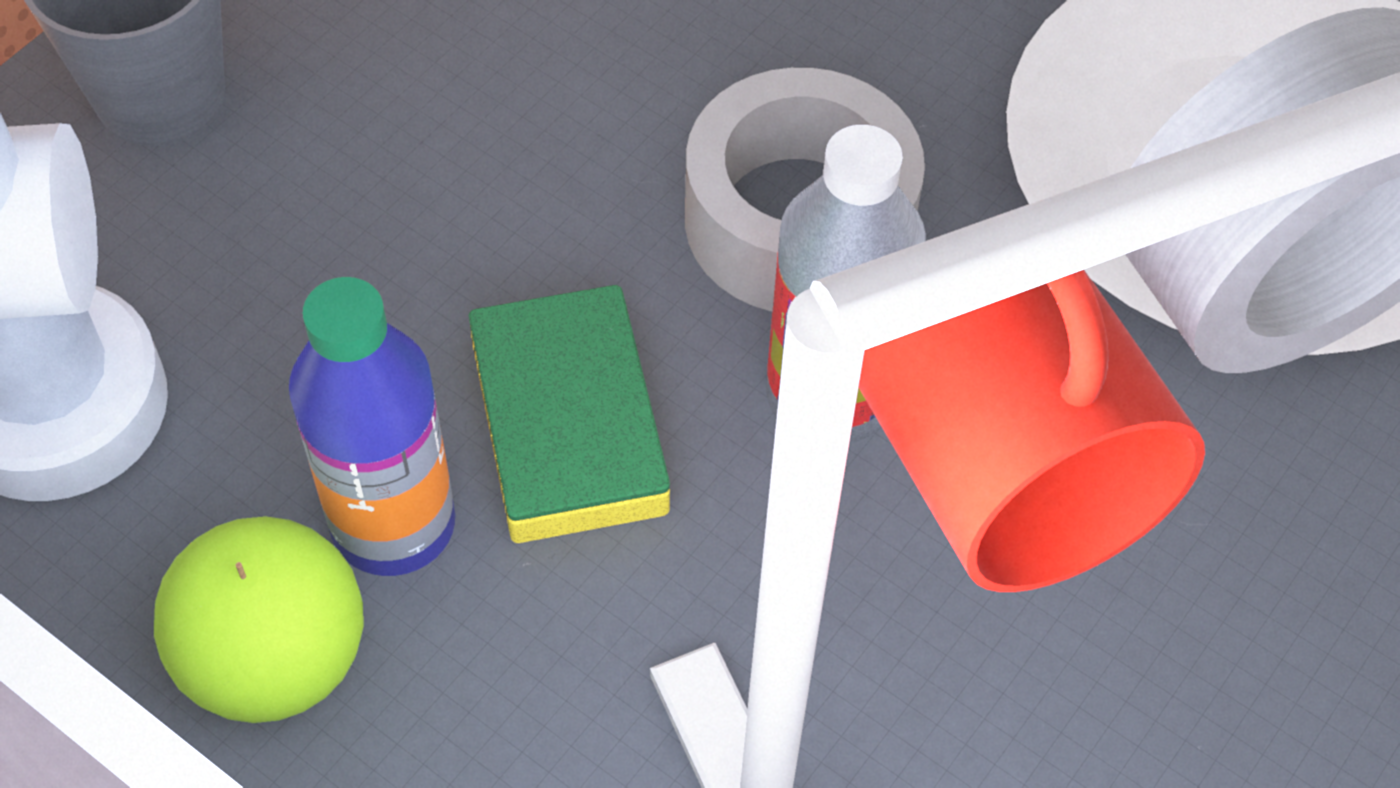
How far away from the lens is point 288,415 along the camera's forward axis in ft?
3.03

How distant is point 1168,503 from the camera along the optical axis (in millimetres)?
593

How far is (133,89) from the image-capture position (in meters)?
0.95

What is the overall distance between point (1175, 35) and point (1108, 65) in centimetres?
4.3

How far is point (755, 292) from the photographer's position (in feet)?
3.11

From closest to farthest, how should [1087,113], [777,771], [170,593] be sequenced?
1. [777,771]
2. [170,593]
3. [1087,113]

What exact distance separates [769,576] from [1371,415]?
0.44 m

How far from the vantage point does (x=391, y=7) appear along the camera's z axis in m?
1.05

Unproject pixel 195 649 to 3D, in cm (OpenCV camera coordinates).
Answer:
(-19.8, 10.0, 78.9)

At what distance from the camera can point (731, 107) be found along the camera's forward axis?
0.96 metres

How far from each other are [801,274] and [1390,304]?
0.25 meters

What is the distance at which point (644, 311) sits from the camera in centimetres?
95.6

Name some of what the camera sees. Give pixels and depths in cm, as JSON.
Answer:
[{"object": "mug", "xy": [1026, 416], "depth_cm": 54.9}]

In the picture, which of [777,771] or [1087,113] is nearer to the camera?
[777,771]

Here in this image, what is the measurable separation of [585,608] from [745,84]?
10.62 inches

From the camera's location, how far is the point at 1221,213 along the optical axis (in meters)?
0.52

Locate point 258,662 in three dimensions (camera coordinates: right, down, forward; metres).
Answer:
(-0.173, 0.105, 0.788)
